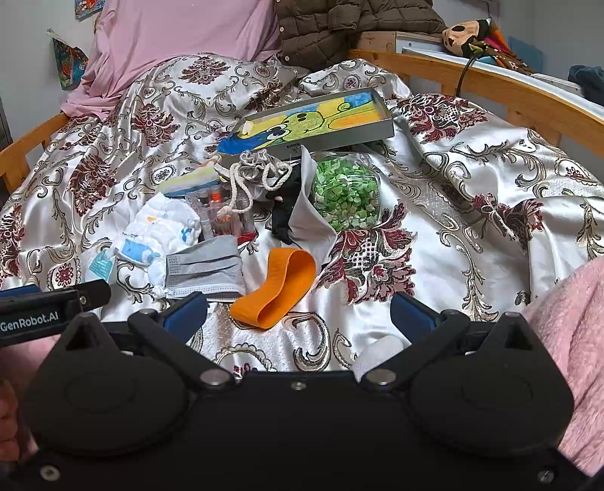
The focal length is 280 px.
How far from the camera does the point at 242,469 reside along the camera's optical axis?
3.5 centimetres

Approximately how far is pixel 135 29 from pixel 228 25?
1.529ft

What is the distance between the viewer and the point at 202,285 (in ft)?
1.11

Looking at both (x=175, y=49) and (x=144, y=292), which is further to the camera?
(x=175, y=49)

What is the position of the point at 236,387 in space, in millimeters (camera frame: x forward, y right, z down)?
(56, -16, 32)

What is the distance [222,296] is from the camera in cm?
32.1

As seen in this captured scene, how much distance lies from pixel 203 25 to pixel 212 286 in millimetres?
1333

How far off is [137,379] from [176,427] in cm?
1.7

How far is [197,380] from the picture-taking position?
0.06m

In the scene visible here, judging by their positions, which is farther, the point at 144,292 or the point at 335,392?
the point at 144,292

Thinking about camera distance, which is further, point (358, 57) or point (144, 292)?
point (358, 57)

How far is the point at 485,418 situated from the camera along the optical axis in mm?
40

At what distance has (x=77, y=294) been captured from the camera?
0.582ft

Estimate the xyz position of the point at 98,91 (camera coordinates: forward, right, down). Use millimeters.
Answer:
(833, -901, -654)

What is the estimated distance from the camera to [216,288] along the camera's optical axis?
1.063ft

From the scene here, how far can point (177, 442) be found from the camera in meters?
0.04
